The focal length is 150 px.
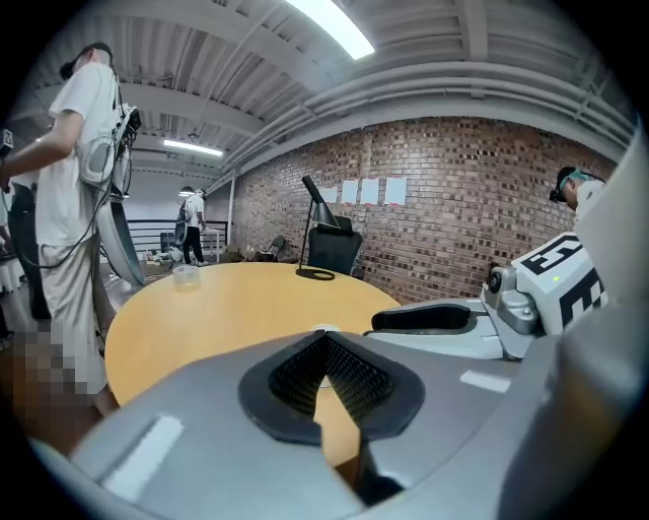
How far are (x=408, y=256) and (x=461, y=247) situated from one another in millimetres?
519

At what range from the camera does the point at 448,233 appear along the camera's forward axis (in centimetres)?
117.6

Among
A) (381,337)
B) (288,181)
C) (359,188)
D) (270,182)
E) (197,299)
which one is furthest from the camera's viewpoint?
(270,182)

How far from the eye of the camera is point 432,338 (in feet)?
0.281

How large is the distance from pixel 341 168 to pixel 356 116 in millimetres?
795

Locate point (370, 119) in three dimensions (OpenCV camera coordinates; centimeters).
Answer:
(59.1, -175.4, 150.2)

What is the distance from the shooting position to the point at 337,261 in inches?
56.28

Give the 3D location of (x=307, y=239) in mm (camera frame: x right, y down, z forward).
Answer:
(-248, -284, 2316)

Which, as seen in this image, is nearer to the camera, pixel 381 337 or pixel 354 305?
pixel 381 337

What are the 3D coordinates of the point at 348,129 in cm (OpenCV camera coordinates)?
(33.1, -174.4, 171.1)

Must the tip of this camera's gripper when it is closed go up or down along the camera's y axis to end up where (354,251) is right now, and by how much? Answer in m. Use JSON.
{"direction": "up", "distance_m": 0.112}

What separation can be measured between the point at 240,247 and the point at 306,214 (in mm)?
2636

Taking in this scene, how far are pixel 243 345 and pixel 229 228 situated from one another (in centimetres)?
493.1

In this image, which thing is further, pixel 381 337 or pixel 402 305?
pixel 402 305

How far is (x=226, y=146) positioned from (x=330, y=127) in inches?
116.95

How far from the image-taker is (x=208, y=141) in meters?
2.646

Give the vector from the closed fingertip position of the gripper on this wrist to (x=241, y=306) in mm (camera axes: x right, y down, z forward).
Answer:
(-261, 96, 318)

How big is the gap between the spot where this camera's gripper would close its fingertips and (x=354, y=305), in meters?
0.452

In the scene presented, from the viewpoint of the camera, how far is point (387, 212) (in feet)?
5.015

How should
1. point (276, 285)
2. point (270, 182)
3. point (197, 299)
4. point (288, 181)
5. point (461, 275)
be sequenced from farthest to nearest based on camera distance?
1. point (270, 182)
2. point (288, 181)
3. point (461, 275)
4. point (276, 285)
5. point (197, 299)

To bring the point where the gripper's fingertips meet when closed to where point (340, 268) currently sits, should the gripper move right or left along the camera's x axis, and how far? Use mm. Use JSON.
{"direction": "right", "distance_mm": 144}

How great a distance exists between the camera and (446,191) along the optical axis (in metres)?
1.144

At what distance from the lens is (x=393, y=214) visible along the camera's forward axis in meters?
1.489

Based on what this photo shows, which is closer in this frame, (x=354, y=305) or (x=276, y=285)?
(x=354, y=305)

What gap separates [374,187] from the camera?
159.1 cm

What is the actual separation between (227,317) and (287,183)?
268.0 cm

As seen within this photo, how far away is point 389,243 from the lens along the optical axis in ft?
5.050
